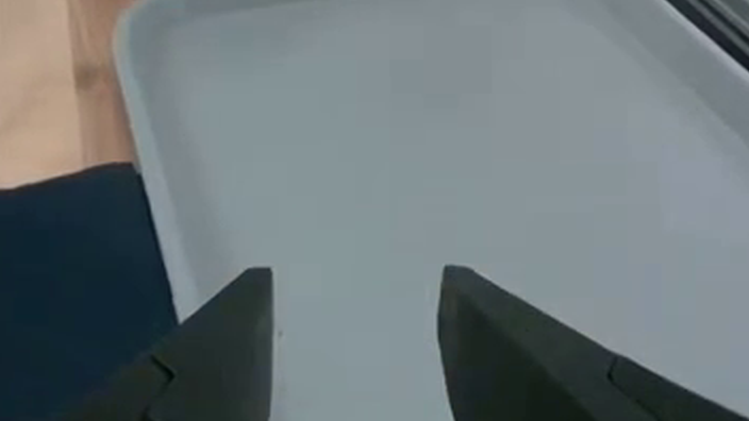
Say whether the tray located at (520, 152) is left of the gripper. no
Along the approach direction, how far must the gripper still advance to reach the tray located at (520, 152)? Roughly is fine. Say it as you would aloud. twenty-seven centimetres
